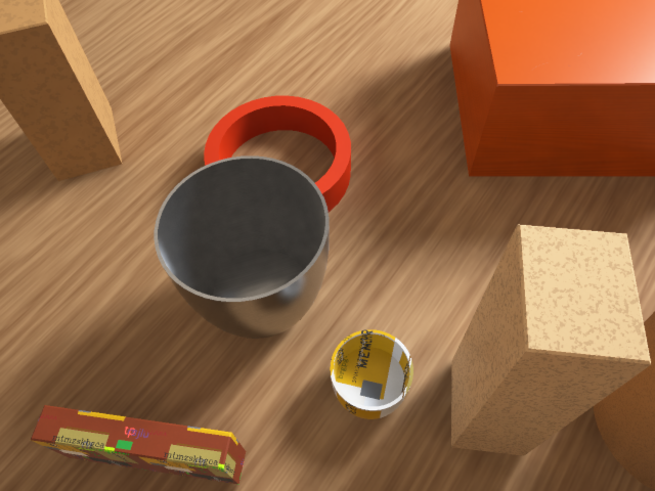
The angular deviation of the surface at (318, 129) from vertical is 0°.
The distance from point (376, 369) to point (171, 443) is 111 mm.
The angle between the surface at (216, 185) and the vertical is 2°.
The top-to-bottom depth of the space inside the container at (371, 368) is 19 mm.
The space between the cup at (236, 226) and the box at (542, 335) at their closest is 74 mm.
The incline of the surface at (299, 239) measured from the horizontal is 74°.
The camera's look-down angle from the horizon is 59°.
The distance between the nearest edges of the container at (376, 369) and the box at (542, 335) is 23 mm.
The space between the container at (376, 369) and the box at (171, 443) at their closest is 52 mm.
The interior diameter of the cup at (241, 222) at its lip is 80 mm.
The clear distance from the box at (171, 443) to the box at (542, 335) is 104 mm.
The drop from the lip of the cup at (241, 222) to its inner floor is 72 mm.
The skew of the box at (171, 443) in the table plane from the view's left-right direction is 8°.
